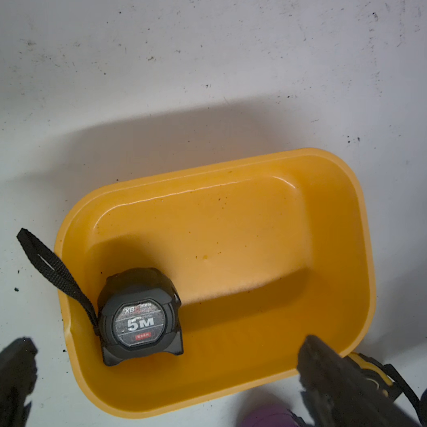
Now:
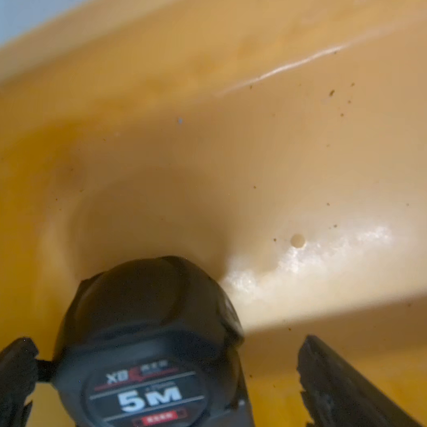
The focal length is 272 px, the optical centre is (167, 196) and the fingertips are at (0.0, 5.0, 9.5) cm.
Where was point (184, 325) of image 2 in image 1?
[160, 283]
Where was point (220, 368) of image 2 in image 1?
[173, 303]
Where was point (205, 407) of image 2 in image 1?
[163, 330]
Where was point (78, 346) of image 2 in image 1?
[114, 293]
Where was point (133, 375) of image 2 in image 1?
[136, 309]
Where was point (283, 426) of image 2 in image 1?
[195, 350]
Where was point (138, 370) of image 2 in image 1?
[138, 307]
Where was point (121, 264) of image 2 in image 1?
[126, 269]
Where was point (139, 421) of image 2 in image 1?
[133, 337]
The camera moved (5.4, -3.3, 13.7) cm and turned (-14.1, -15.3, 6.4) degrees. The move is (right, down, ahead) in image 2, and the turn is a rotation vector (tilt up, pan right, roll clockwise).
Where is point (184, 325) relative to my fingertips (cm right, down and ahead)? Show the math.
In image 1: (160, 283)
Lens distortion: small
With the camera's turn undone = (160, 283) rotated by (14.1, 15.3, -6.4) degrees = (239, 211)
Disparity in y = 211 - 325 = -114 px
Pixels from centre = 211 - 196 = 15 px
Depth = (focal length * move down - pixels from centre * move ahead) / disparity = (272 * (-3.3) - 15 * 13.7) / (-114) = (-897.6 - 205.5) / (-114) = -1103.1 / (-114) = 9.7 cm
Right of the camera: about 0.6 cm
Down from the camera: about 4.3 cm
Offset = (right, down, depth) - fingertips = (0.6, 4.3, 9.7) - (0.0, 5.0, 9.5) = (0.6, -0.7, 0.2) cm
Would closing now pinch that exact spot? yes
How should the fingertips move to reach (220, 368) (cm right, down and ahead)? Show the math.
In image 1: (173, 303)
Lens distortion: small
With the camera's turn undone = (173, 303) rotated by (14.1, 15.3, -6.4) degrees = (254, 229)
Disparity in y = 229 - 368 = -139 px
Pixels from centre = 229 - 196 = 33 px
Depth = (focal length * move down - pixels from centre * move ahead) / disparity = (272 * (-3.3) - 33 * 13.7) / (-139) = (-897.6 - 452.1) / (-139) = -1349.7 / (-139) = 9.7 cm
Right of the camera: about 1.9 cm
Down from the camera: about 5.8 cm
Offset = (right, down, depth) - fingertips = (1.9, 5.8, 9.7) - (0.0, 5.0, 9.5) = (1.9, 0.8, 0.2) cm
Would closing now pinch that exact spot? yes
